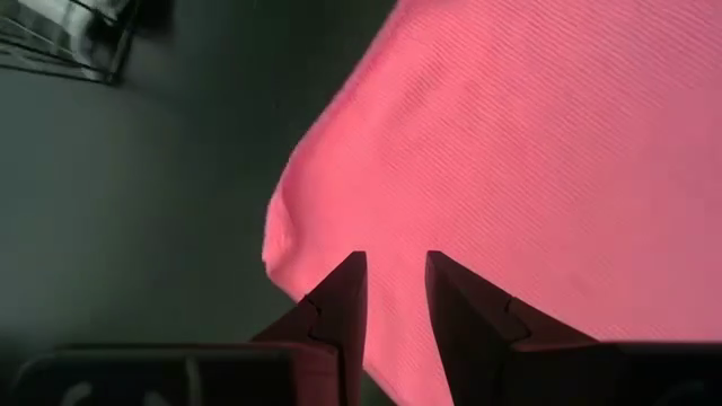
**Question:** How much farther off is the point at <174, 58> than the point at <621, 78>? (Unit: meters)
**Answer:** Approximately 0.064 metres

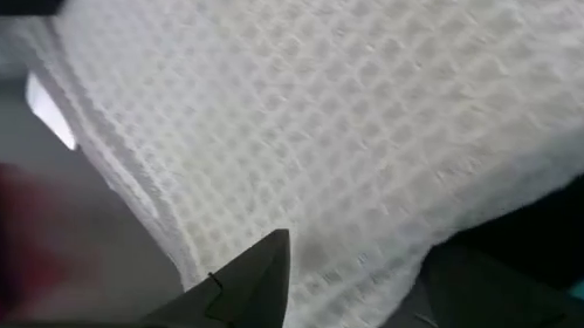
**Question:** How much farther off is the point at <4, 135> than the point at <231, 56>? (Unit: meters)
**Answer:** Approximately 0.092 metres

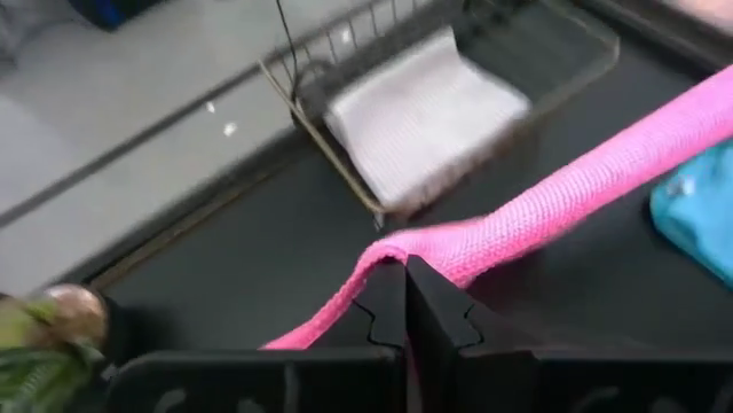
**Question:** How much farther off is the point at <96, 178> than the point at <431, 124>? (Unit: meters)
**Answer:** Approximately 1.068 metres

